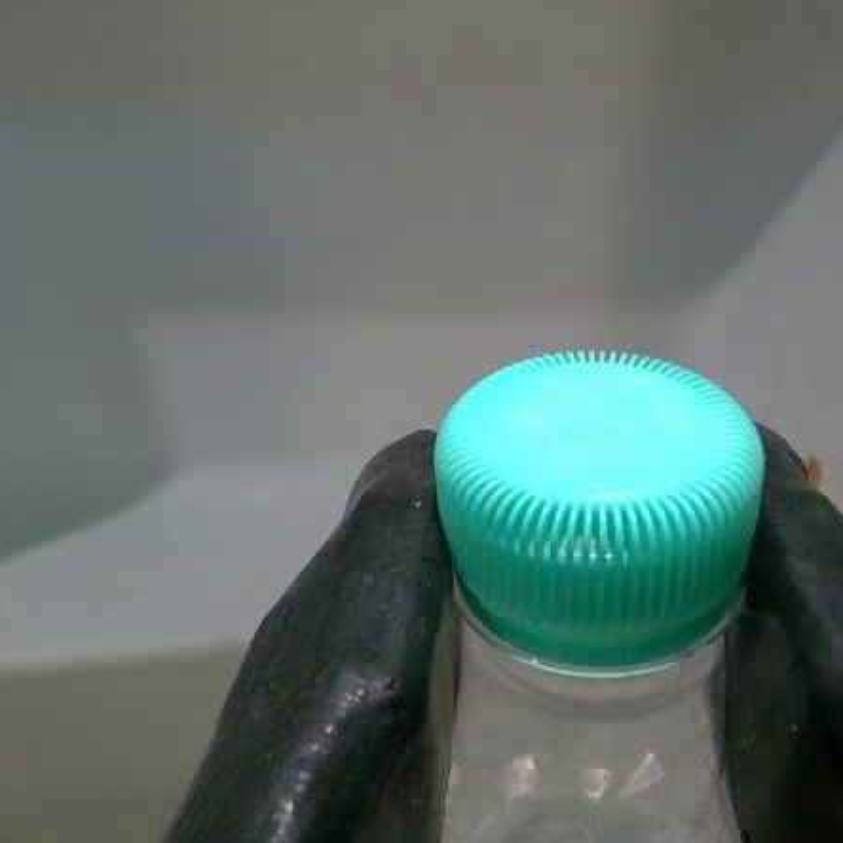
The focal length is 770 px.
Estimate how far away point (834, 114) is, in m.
0.192
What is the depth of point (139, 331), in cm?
23.1
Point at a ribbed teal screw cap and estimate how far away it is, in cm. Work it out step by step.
Pixel: (599, 475)
Edge pixels: (439, 508), (758, 508)
Size in the image = 758 - 439 = 319 px
Real size ~ 2.8 cm
Distance = focal length * real size / size in the image = 770 * 2.8 / 319 = 6.8 cm
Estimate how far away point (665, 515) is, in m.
0.063
